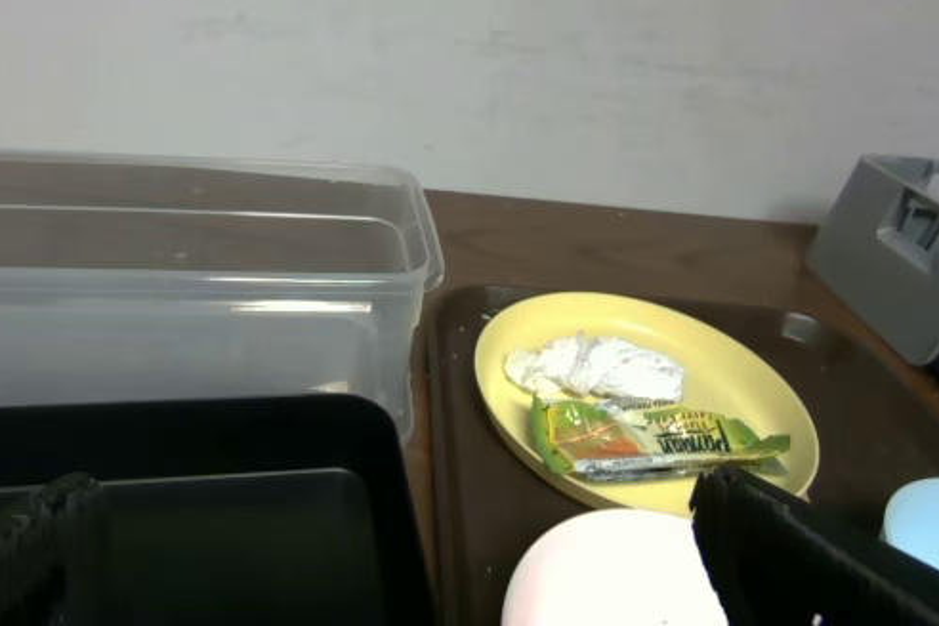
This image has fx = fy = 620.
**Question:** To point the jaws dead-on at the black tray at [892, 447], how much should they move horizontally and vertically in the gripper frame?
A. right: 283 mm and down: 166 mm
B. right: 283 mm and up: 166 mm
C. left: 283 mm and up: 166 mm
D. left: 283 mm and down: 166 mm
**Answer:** A

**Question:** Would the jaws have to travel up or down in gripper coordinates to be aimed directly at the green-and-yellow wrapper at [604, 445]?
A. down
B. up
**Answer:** A

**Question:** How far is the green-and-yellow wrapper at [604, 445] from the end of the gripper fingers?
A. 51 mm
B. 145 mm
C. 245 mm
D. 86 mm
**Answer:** C

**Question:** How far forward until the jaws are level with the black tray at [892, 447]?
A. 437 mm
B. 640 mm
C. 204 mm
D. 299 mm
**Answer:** C

